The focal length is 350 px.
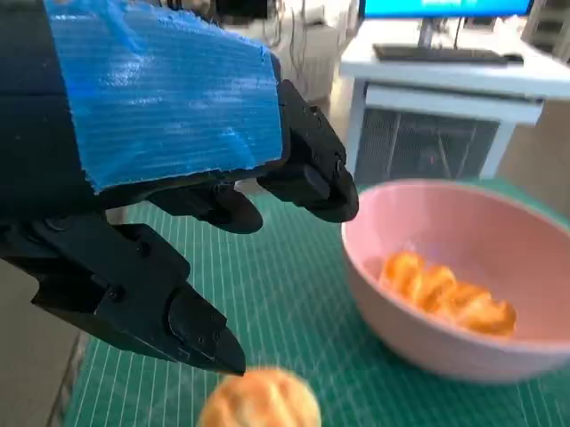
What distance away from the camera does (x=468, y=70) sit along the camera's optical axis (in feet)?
3.240

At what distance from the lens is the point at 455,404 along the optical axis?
262 mm

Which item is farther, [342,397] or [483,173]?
[483,173]

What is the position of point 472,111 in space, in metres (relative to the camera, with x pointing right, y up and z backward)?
(0.564, 0.312, -1.037)

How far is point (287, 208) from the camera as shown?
18.90 inches

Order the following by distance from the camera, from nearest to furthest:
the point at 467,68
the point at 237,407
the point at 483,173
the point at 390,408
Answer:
the point at 237,407 → the point at 390,408 → the point at 467,68 → the point at 483,173

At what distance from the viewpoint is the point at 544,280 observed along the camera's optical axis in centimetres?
28.7

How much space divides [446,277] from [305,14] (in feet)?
7.181

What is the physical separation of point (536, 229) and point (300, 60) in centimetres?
212.9

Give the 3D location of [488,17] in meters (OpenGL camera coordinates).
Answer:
(0.614, 0.596, -1.038)

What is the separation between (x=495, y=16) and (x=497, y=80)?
0.783ft

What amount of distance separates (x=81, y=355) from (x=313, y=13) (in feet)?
7.668

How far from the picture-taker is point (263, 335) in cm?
30.6

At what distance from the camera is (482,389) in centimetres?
27.2

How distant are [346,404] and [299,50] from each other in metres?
2.209

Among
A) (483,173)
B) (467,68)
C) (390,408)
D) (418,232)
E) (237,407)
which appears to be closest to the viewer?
(237,407)

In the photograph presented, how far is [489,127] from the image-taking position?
1201 millimetres

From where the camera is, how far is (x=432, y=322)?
20.7 cm

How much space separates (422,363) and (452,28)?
4.597ft

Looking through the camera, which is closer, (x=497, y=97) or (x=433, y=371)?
(x=433, y=371)

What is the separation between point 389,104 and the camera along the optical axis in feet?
3.568

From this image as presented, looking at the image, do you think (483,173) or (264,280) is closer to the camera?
(264,280)

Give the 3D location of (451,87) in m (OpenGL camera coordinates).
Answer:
(0.491, 0.377, -1.019)
